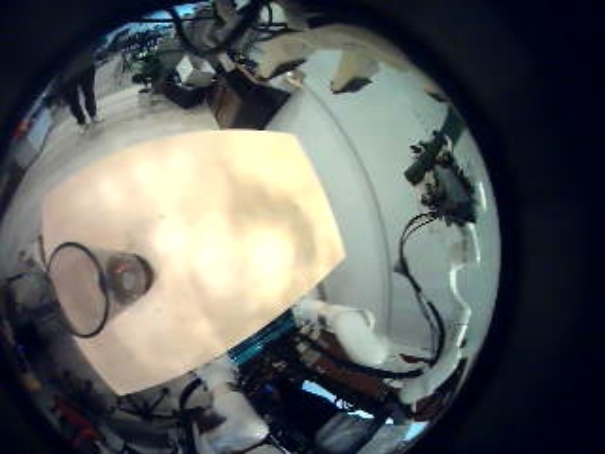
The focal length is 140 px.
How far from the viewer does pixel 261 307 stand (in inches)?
18.41

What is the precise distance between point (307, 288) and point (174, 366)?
569mm

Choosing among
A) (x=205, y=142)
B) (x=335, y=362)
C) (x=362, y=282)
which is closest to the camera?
(x=335, y=362)

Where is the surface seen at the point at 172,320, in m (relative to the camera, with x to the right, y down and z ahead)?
(-0.209, 0.197, 0.348)

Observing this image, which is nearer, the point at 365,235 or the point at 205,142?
the point at 205,142

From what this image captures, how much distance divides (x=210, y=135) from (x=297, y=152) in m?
0.458

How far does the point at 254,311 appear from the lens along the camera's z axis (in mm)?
455

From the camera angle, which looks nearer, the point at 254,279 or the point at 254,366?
the point at 254,279

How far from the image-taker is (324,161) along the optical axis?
3.132ft

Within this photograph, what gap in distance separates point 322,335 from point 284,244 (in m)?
1.613

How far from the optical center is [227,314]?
0.416 meters

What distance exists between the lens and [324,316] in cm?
46.2

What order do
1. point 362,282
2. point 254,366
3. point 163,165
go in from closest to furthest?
1. point 163,165
2. point 254,366
3. point 362,282

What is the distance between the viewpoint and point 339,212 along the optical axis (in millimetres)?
1048

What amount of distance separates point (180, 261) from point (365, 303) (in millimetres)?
1605

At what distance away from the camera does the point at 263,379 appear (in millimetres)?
519

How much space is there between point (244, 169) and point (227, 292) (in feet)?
1.444

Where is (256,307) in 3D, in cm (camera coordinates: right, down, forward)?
(3.2, 19.0, 45.9)

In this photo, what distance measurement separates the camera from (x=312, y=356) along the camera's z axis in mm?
1275

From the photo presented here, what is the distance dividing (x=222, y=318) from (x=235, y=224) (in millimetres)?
303

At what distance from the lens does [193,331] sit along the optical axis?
368 millimetres

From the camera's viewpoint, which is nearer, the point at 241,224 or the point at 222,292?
the point at 222,292

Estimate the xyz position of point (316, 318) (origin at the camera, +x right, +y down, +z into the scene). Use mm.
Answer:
(281, 271, 499)
